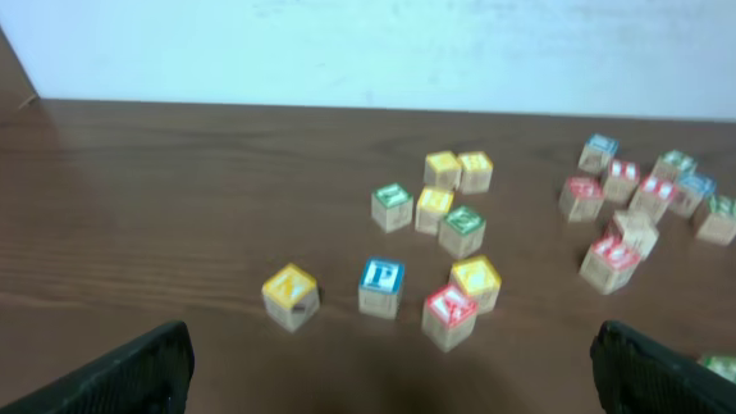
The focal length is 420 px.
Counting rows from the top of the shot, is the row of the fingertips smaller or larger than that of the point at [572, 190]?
larger
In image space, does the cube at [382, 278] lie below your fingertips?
no
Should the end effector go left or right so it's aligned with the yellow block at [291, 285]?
left
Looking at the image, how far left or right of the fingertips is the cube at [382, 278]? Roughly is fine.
left: 6 millimetres
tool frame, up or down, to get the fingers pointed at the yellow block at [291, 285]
down
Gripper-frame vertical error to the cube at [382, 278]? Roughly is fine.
down: 123 millimetres
